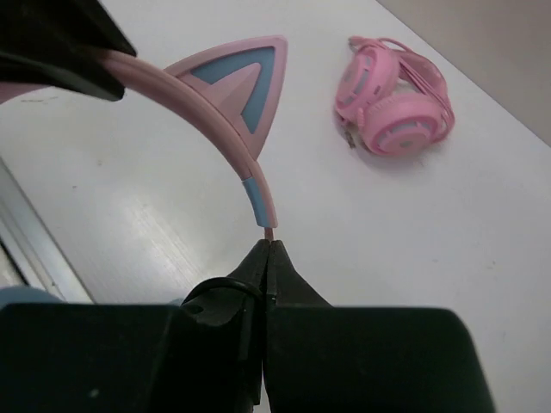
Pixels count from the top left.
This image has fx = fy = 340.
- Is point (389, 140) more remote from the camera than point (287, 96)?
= no
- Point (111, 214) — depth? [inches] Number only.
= 15.0
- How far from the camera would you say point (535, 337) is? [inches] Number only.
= 16.5
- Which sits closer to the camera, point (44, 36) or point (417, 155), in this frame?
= point (44, 36)
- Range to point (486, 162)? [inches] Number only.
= 21.3
